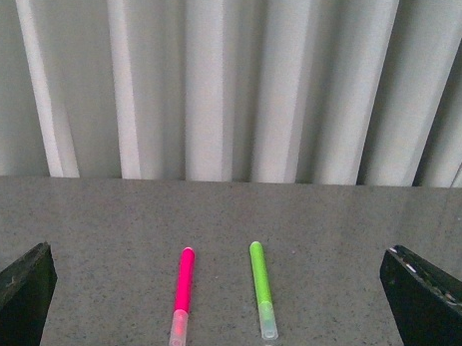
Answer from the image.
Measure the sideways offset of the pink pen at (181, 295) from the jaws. left: 0.7 cm
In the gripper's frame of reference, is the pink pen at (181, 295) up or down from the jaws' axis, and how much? down: 25.9 cm
